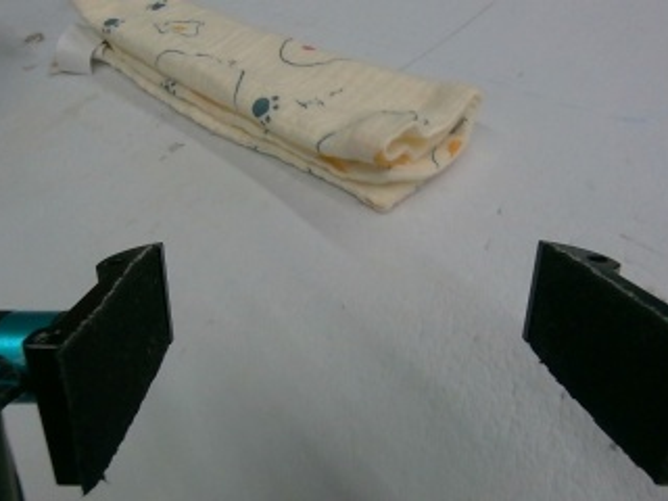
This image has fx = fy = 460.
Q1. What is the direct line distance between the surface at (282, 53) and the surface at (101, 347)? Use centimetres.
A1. 21.1

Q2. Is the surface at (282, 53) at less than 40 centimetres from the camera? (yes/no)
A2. Yes.

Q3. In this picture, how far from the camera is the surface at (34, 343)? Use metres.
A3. 0.062

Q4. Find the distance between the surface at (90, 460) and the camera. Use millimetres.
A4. 66

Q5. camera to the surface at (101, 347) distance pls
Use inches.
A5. 2.8

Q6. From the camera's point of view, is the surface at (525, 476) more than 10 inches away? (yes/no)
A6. No.

